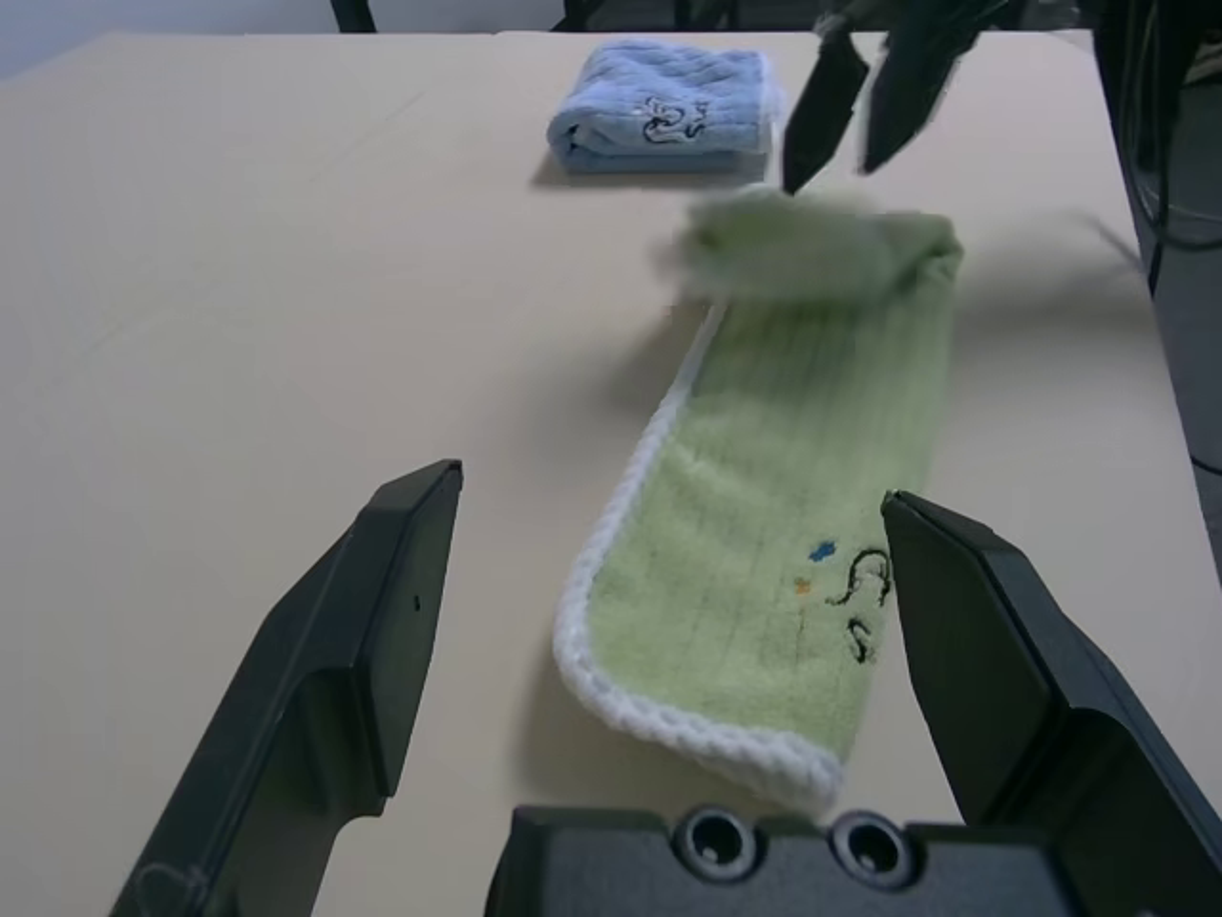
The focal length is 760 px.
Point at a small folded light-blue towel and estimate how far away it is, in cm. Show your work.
Location: (669, 107)
Opposite edges: (561, 103), (773, 113)
Apparent size = √((773 − 561)² + (113 − 103)²) = 212 px
Real size ≈ 13.0 cm
Depth = focal length × real size ÷ apparent size = 760 × 13.0 ÷ 212 = 46.6 cm
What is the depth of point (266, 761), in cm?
7.1
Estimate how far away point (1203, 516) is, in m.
0.297
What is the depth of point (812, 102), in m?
0.345
